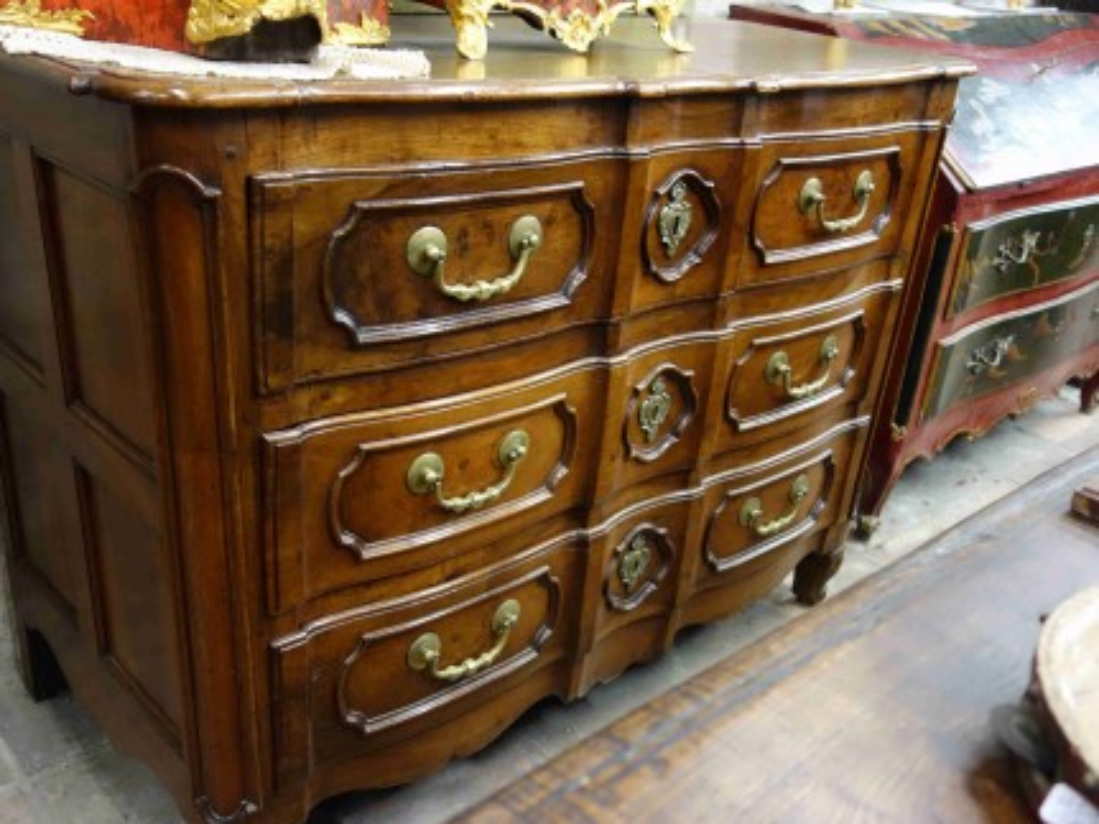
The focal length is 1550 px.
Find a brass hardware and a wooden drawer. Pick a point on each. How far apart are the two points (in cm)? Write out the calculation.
Brass hardware: at (437, 251), depth ≈ 176.0 cm
Wooden drawer: at (424, 261), depth ≈ 176.3 cm
Difference across the image ≈ 1.8 cm
Depth difference = 176.3 - 176.0 = 0.3 cm
Distance = √(difference across the image² + depth difference²) = √(1.8² + 0.3²) = 1.8 cm
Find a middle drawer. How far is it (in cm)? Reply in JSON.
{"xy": [427, 480], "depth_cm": 189.7}
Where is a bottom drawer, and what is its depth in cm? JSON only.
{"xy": [424, 667], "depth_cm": 204.0}
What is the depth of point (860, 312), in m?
2.459
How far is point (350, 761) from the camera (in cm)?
204.4
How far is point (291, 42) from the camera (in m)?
1.761
